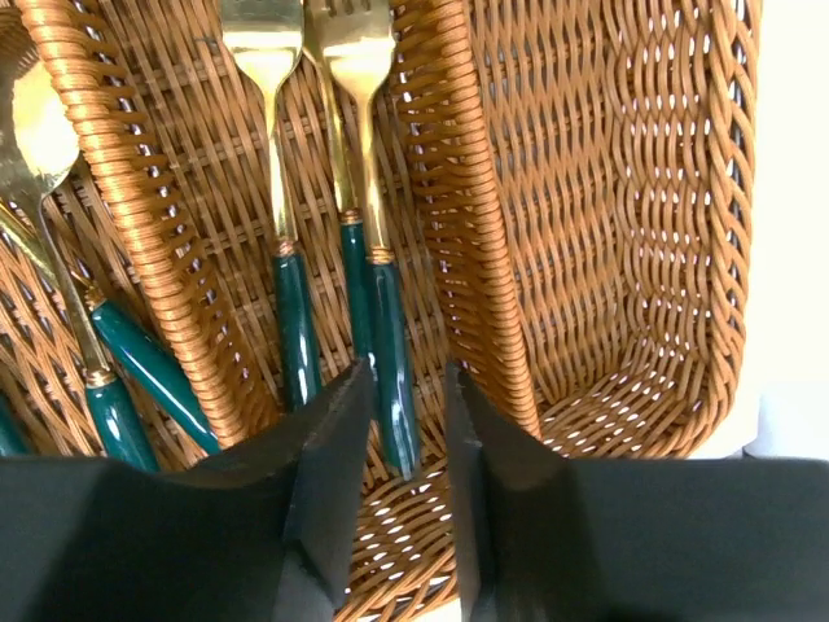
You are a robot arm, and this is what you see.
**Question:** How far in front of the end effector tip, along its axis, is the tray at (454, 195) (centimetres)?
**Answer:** Counting only the direction the gripper points, the tray at (454, 195) is ahead of the jaw tips by 4.7 centimetres.

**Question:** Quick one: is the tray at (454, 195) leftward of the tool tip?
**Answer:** no

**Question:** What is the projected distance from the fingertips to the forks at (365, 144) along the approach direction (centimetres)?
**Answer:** In the pointing direction, the distance still to close between the jaws and the forks at (365, 144) is 6.8 centimetres.

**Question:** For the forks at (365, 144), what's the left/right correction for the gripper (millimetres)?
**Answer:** To line the gripper up with the forks at (365, 144), it needs to move 15 millimetres left.

